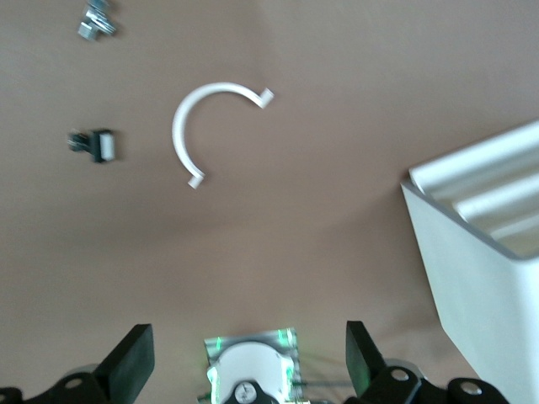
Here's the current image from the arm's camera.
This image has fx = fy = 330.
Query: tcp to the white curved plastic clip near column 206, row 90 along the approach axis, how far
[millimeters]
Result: 354 mm
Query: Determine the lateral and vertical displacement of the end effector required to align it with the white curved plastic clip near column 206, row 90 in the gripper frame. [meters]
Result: 0.090 m left / 0.209 m up
